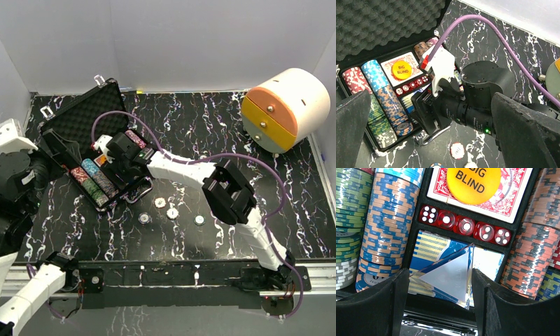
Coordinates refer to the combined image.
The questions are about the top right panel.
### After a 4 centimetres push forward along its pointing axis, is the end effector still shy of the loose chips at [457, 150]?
Yes.

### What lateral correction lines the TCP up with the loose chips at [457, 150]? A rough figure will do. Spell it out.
Six centimetres right.

